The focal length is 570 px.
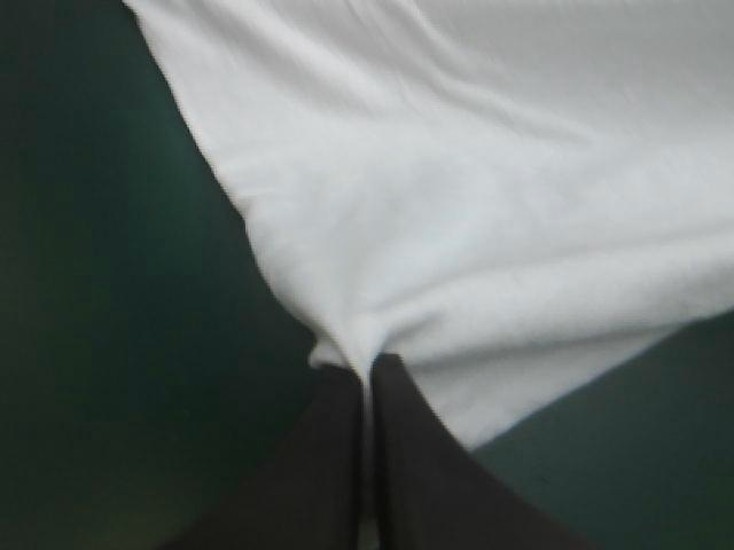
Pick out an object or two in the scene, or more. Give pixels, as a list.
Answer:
- T-shirt (482, 195)

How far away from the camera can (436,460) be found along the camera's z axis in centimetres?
7.8

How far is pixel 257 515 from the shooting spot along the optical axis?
0.215ft

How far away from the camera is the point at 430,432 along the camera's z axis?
86 mm

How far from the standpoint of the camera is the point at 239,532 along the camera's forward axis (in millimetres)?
62

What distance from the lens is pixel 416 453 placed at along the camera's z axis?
80mm

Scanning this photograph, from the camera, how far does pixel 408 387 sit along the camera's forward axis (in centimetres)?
9.8

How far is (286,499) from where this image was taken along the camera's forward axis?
6.9 cm
